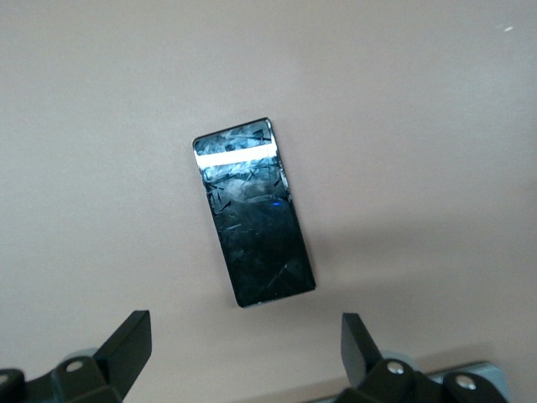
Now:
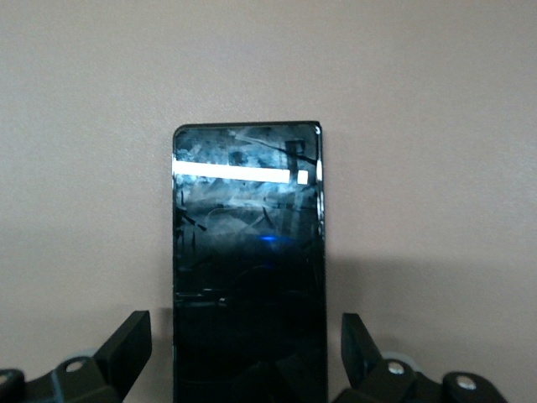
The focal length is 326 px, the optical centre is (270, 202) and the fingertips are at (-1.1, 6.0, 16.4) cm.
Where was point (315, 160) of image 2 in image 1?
[270, 139]
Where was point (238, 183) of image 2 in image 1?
[234, 163]
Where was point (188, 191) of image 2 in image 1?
[209, 172]
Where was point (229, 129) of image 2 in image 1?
[221, 134]
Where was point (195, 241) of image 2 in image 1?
[220, 196]
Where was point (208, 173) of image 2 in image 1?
[216, 163]
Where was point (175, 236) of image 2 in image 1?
[209, 198]
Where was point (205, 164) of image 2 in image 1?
[213, 154]
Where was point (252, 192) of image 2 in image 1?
[242, 165]
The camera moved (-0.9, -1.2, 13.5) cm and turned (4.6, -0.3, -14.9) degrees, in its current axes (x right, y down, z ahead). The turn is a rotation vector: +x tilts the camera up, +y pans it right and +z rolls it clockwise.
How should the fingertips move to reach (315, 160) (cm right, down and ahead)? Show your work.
Match in image 1: (270, 139)
Lens distortion: small
Corrected for the turn = (270, 139) rotated by (-4.6, 0.3, 14.9) degrees = (284, 168)
Parallax in x = 284 - 315 = -31 px
Pixels from centre = 284 - 270 = 14 px
Depth = (focal length * move right - pixels from centre * move ahead) / parallax = (326 * (-0.9) - 14 * 13.5) / (-31) = (-293.4 - 189) / (-31) = -482.4 / (-31) = 15.6 cm
Right of the camera = (x - centre x) * depth / focal length = (315 - 270) * 15.6 / 326 = 2.2 cm
Down from the camera = (y - centre y) * depth / focal length = (160 - 202) * 15.6 / 326 = -2.0 cm
From the fingertips = (right, down, depth) - fingertips = (2.2, -2.0, 15.6) - (-1.1, 6.0, 16.4) = (3.3, -8.0, -0.8) cm
Between the fingers? no
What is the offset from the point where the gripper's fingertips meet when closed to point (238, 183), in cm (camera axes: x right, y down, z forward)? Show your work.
Match in image 1: (234, 163)
Lens distortion: small
Corrected for the turn = (234, 163) rotated by (-4.6, 0.3, 14.9) degrees = (244, 181)
Parallax in x = 244 - 238 = 6 px, too small to triangulate
Depth ≈ 15.4 cm
Right of the camera = (x - centre x) * depth / focal length = (238 - 270) * 15.4 / 326 = -1.5 cm
Down from the camera = (y - centre y) * depth / focal length = (183 - 202) * 15.4 / 326 = -0.9 cm
From the fingertips = (right, down, depth) - fingertips = (-1.5, -0.9, 15.4) - (-1.1, 6.0, 16.4) = (-0.4, -6.9, -1.0) cm
Between the fingers? no
